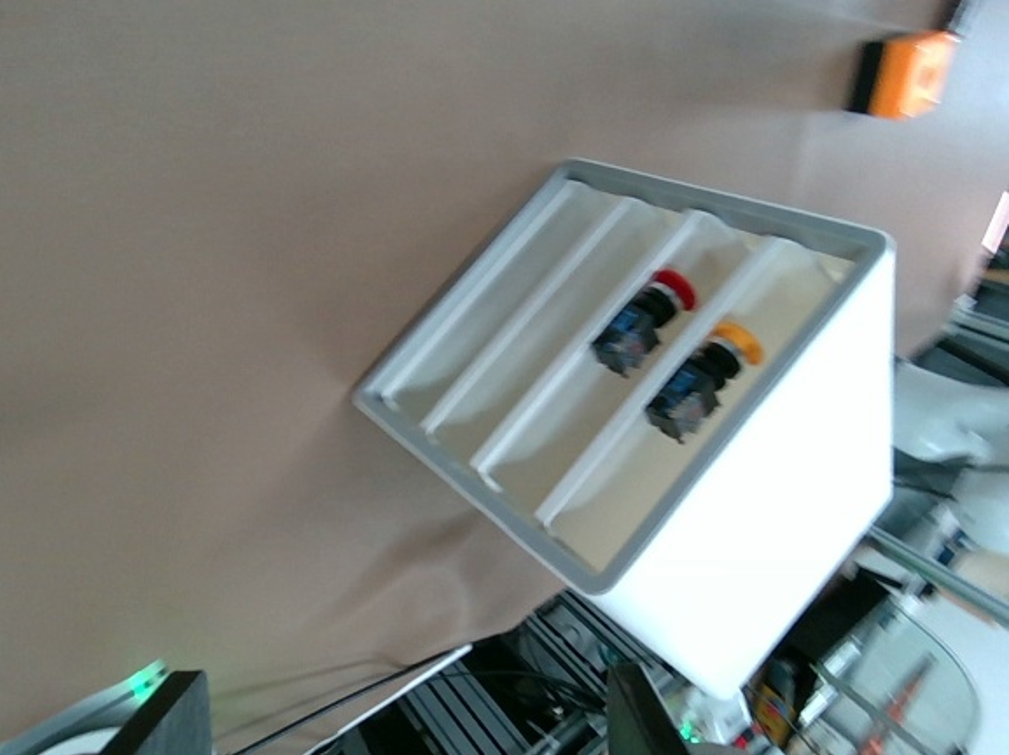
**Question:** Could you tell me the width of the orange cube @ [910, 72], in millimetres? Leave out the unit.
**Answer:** 99

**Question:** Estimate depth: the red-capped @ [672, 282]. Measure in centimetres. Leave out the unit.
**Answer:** 47

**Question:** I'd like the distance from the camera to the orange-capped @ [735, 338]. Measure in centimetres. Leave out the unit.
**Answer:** 43

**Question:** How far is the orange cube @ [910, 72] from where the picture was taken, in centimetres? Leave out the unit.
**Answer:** 73

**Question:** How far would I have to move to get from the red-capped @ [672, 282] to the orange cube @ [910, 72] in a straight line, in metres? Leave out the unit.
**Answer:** 0.51

